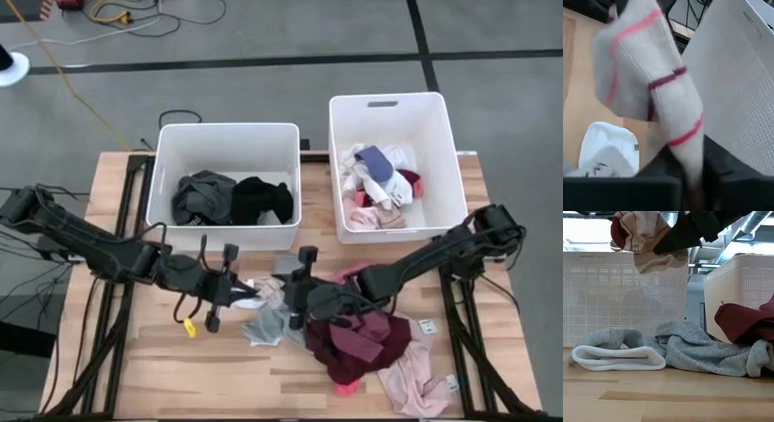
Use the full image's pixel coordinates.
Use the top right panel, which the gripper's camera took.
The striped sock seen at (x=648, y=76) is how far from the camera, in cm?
It's roughly 7.5 centimetres from the lens.
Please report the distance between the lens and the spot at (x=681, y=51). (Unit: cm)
It's roughly 52.3 centimetres from the lens.
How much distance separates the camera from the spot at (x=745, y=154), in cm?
21.0 centimetres from the camera.
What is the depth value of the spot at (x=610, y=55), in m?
Around 0.078 metres.
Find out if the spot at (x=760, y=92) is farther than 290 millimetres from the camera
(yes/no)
no
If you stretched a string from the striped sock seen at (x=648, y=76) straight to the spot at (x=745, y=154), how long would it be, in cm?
Around 17.7 centimetres, point to point.
